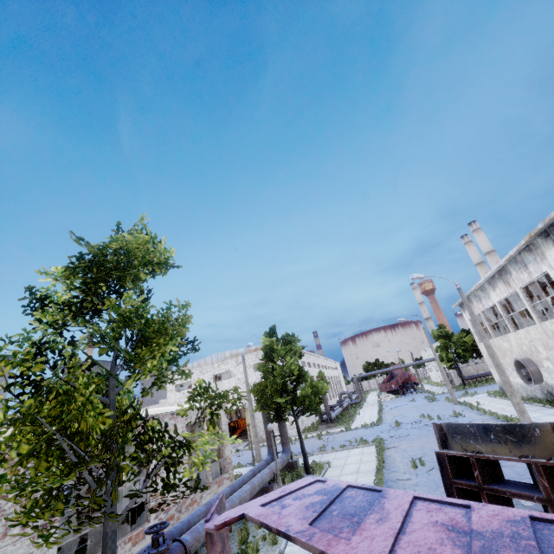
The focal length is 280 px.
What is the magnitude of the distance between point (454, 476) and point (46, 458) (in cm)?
930

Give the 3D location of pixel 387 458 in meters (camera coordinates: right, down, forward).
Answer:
(6.56, 10.78, 16.47)

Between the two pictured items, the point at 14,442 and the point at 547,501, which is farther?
the point at 547,501

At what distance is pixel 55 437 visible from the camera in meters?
4.95

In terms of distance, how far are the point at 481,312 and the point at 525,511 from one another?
1187 inches

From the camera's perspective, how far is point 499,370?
16.0 metres

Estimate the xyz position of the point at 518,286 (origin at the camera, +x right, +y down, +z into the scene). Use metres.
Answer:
(17.03, 0.70, 19.50)

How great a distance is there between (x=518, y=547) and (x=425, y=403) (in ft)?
133

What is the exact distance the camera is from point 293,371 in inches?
701

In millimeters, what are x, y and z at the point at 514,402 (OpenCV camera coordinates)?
(13162, 6929, 15344)

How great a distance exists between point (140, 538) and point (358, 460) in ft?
41.2

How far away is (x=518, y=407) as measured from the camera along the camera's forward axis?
15.2m

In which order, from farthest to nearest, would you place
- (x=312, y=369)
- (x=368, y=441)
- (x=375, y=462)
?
(x=312, y=369), (x=368, y=441), (x=375, y=462)

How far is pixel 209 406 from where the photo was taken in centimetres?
641

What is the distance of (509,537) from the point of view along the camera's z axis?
2180 mm

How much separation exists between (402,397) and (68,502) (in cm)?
5599

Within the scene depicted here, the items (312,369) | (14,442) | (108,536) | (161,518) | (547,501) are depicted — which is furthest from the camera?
(312,369)

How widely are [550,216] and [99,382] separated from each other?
20.5 metres

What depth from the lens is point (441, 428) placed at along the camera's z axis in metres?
8.32

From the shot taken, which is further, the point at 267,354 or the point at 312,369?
the point at 312,369

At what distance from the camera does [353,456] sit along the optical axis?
18.5m

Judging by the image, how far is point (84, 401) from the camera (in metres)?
4.50

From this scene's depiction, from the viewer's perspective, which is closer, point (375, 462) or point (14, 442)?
point (14, 442)
